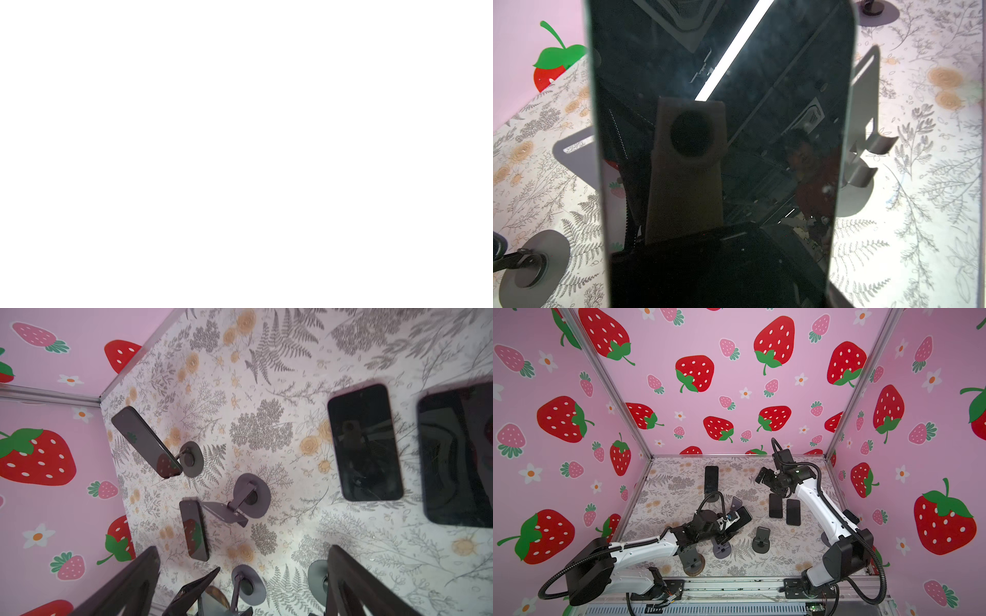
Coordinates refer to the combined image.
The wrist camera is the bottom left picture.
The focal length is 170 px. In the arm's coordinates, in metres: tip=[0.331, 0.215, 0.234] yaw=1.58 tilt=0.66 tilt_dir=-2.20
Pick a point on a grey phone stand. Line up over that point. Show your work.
Grey phone stand: pixel (251, 499)
Spot straight below the gripper: (316, 481)
Gap right in the image ≈ -0.117 m
Gap up in the image ≈ -0.048 m
Image right, in the arm's axes = (cos(yaw), sin(yaw)) = (cos(1.58), sin(1.58)) = (-0.009, 1.000)
Image up, in the arm's axes = (-sin(yaw), cos(yaw)) = (-1.000, -0.009)
Move = gap right × image right + gap up × image up = -0.117 × (-0.009, 1.000) + (-0.048) × (-1.000, -0.009) = (0.049, -0.117) m
Target = tip + move = (0.331, 0.215) + (0.049, -0.117) = (0.380, 0.098) m
Length of the move = √(0.049² + (-0.117)²) = 0.127 m
Lined up before the move (within 0.02 m)? 0.127 ≥ 0.02, so no
